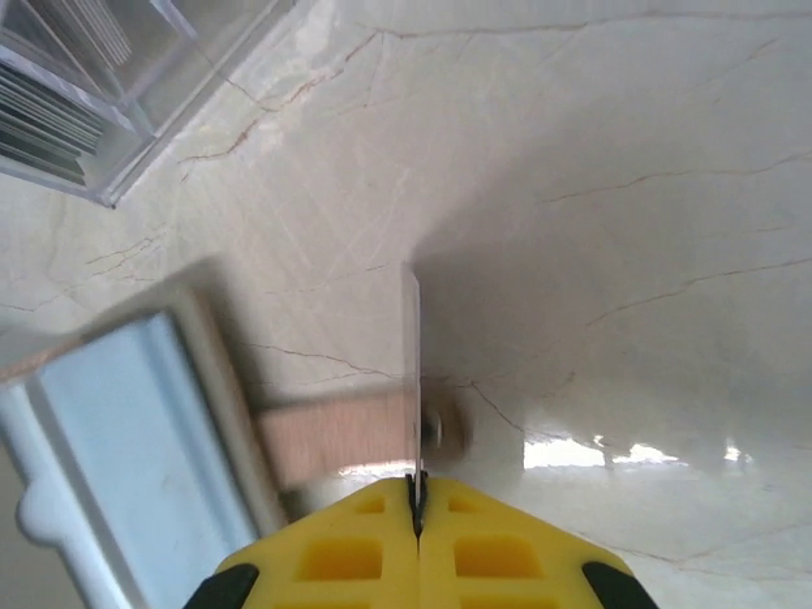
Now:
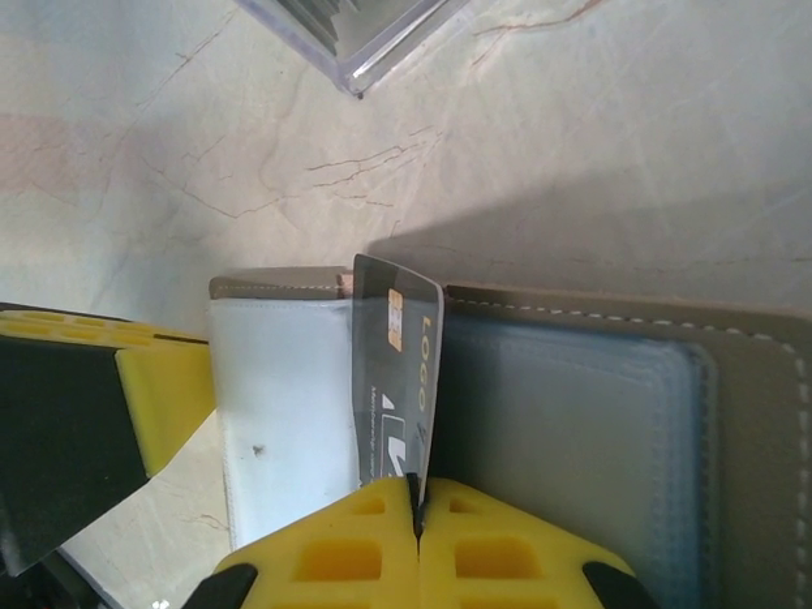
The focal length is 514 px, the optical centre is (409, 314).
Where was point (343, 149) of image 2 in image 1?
[109, 245]
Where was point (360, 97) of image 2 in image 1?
[113, 207]
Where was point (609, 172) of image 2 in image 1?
[272, 237]
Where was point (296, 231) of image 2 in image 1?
[87, 311]
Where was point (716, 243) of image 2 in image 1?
[333, 268]
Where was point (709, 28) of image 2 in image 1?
[296, 154]
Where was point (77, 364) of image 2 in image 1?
out of view
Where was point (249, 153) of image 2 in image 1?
[34, 257]
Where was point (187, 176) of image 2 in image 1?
out of view
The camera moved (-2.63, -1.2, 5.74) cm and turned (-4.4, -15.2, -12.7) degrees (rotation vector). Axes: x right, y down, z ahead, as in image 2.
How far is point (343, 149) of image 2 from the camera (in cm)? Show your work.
Match in image 1: (109, 245)
Lens distortion: small
With the camera's turn undone = (109, 245) rotated by (4.4, 15.2, 12.7) degrees = (290, 169)
Parallax in x = 290 - 343 = -53 px
Pixels from centre = 290 - 409 = -119 px
Depth = (focal length * move right - pixels from centre * move ahead) / parallax = (514 * (-2.63) - (-119) * 5.74) / (-53) = (-1351.82 - (-683.06)) / (-53) = -668.76 / (-53) = 12.6 cm
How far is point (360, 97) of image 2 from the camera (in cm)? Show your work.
Match in image 1: (113, 207)
Lens distortion: small
With the camera's turn undone = (113, 207) rotated by (4.4, 15.2, 12.7) degrees = (300, 134)
Parallax in x = 300 - 360 = -60 px
Pixels from centre = 300 - 409 = -109 px
Depth = (focal length * move right - pixels from centre * move ahead) / parallax = (514 * (-2.63) - (-109) * 5.74) / (-60) = (-1351.82 - (-625.66)) / (-60) = -726.16 / (-60) = 12.1 cm
